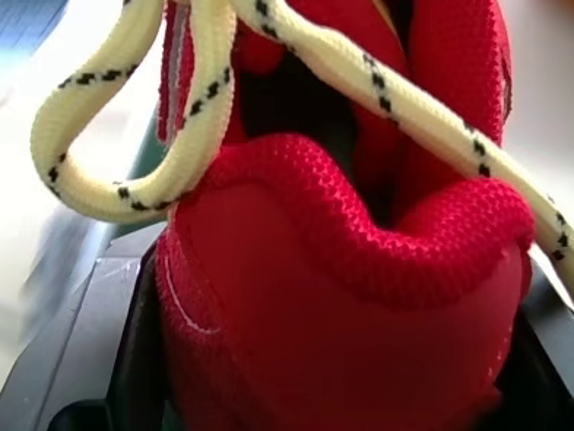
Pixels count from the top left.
the red fabric shoe at x=346, y=287 distance to camera: 5.6 cm
distance from the red fabric shoe at x=346, y=287 to point x=208, y=136: 2.1 cm
depth to point x=190, y=107: 6.1 cm
point x=462, y=373 → point x=221, y=238 length: 2.9 cm
